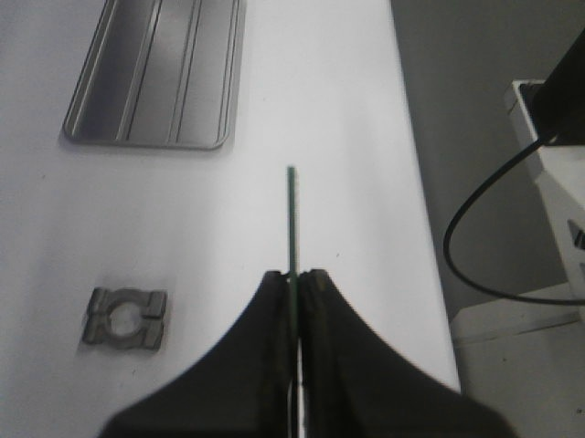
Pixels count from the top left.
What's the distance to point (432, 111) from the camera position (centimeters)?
approx. 133.5 cm
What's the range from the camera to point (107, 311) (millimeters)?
approx. 319 mm
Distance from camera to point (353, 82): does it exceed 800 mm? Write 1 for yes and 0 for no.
0
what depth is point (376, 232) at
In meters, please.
approx. 0.379 m
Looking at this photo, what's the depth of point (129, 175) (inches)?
approx. 15.4 in
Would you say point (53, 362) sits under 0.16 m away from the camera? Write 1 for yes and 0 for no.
0
